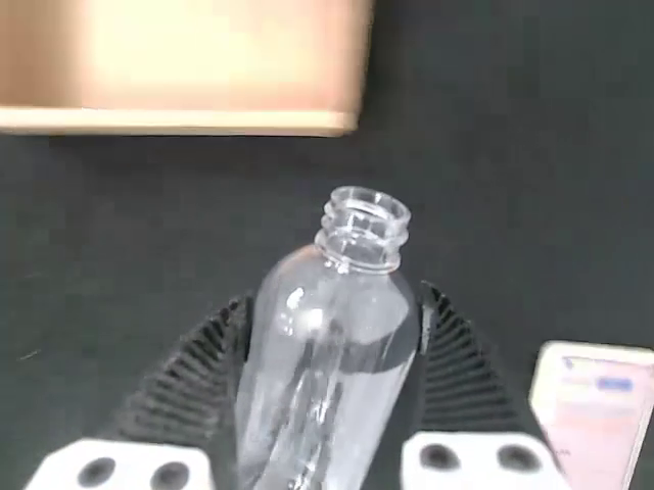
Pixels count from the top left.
Query: I'd like the distance from the camera to the spot at pixel (95, 243).
Result: 0.242 metres.
Query: Which one is more in the foreground, the spot at pixel (104, 449) or the spot at pixel (572, 151)?
Result: The spot at pixel (104, 449).
Query: How far does the spot at pixel (470, 476) lie from the point of view of this shot?
Result: 0.075 metres.
Query: Is the spot at pixel (97, 108) nearer to the point the photo was taken from than the spot at pixel (631, 188)?
Result: Yes.
Query: how far the spot at pixel (631, 188) from the spot at pixel (572, 151)
Result: 0.044 metres.
Query: The spot at pixel (46, 101) closer than 0.09 metres to the lens?
Result: No.
Query: Distance from the spot at pixel (97, 108) to the spot at pixel (46, 101)?
Result: 0.023 metres.
